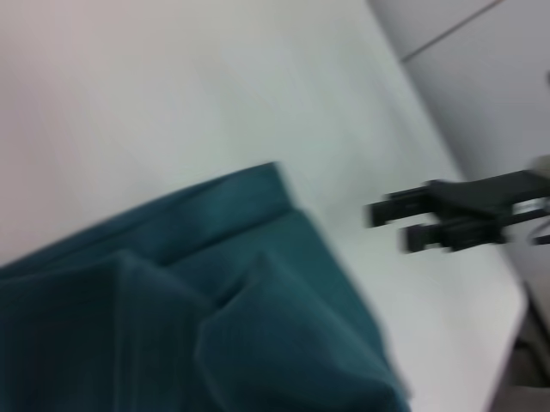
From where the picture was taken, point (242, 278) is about 13.6 inches away.
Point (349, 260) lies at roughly 18.7 inches from the camera.
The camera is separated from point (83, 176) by 12.4 inches.
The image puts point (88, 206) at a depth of 12.1 inches.
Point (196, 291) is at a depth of 12.7 inches.
